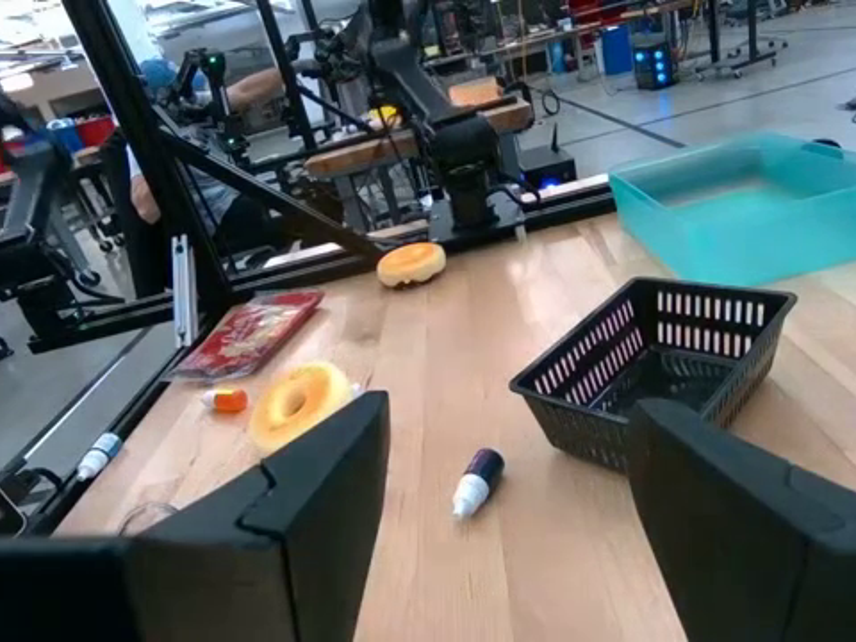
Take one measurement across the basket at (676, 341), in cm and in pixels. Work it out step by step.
Real span ≈ 16.1 cm
Edge pixels: (563, 449), (755, 289)
Span in the image = √((755 − 563)² + (449 − 289)²) = 250 px
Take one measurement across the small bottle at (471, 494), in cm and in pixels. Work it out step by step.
Real span ≈ 4.4 cm
Edge pixels: (458, 517), (495, 452)
Span in the image = √((495 − 458)² + (517 − 452)²) = 75 px
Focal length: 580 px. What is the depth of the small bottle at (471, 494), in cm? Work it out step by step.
Depth = focal length × real span ÷ span in the image = 580 × 4.4 ÷ 75 = 34.0 cm
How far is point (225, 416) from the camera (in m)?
0.507
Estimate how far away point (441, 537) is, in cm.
32.1
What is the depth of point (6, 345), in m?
3.501
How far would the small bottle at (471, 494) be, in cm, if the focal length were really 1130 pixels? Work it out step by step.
Depth = focal length × real span ÷ span in the image = 1130 × 4.4 ÷ 75 = 66.3 cm
